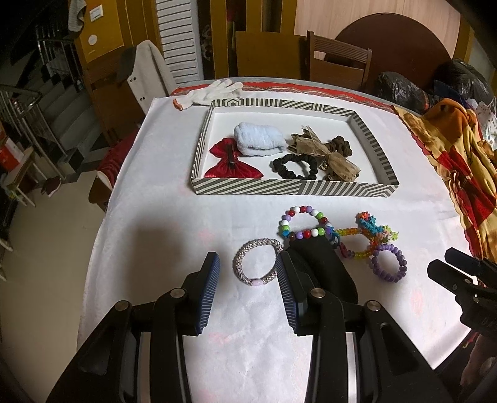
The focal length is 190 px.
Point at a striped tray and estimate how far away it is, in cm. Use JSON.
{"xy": [385, 175], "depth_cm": 27.7}
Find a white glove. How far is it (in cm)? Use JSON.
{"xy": [218, 90], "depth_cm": 43.9}
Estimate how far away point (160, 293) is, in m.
0.197
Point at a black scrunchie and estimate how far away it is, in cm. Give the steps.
Pixel: (278, 167)
Edge pixels: (272, 165), (317, 167)
Size in the image = √((317 - 272)² + (167 - 165)²) = 45 px
True size ≈ 6.9 cm
Depth = focal length × true size / size in the image = 190 × 6.9 / 45 = 29.1 cm
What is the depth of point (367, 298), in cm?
19.2
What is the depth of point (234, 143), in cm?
30.4
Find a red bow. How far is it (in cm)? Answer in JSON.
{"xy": [225, 150], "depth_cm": 30.0}
